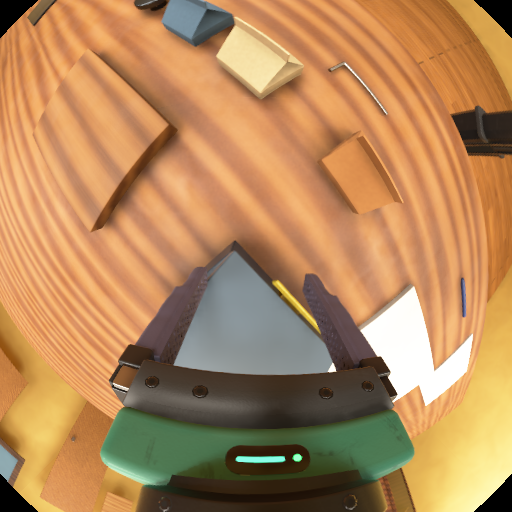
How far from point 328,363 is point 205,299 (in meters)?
0.18

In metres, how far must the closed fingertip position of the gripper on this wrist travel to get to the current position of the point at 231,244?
0.08

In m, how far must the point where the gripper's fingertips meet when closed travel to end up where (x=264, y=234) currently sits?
0.09

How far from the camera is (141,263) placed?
10.18 inches

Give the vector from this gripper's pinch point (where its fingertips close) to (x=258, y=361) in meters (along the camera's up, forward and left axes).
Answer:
(-0.084, 0.014, -0.002)

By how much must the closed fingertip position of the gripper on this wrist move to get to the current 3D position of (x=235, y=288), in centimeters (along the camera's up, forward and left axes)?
(-1.0, 1.6, 1.9)

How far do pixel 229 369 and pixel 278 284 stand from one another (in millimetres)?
96

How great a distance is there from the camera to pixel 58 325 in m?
0.32

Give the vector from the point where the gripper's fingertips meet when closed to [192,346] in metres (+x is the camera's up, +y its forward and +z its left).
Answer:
(-0.056, -0.015, 0.053)

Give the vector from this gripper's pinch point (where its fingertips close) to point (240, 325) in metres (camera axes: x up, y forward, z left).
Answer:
(-0.044, 0.012, 0.014)

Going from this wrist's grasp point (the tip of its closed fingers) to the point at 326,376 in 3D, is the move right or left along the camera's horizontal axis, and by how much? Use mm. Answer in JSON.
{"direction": "right", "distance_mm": 23}

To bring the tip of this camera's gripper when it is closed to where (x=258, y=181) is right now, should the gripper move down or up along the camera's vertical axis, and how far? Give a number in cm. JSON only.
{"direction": "up", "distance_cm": 10.6}

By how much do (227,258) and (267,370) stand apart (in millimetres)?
121

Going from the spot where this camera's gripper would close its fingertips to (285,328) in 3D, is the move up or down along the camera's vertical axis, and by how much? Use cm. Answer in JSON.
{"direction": "down", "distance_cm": 5.7}

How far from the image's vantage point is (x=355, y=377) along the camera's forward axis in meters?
0.05

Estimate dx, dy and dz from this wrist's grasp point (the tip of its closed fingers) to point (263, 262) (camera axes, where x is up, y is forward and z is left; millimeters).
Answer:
(11, 90, -9)

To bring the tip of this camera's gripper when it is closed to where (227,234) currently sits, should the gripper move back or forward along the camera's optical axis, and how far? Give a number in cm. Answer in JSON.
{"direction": "forward", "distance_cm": 7.8}

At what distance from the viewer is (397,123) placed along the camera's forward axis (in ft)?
0.62

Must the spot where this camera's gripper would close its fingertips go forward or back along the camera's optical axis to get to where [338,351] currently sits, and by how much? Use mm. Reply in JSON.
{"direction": "back", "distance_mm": 80}

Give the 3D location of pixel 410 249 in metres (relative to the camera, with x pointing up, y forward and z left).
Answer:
(0.010, 0.251, -0.240)
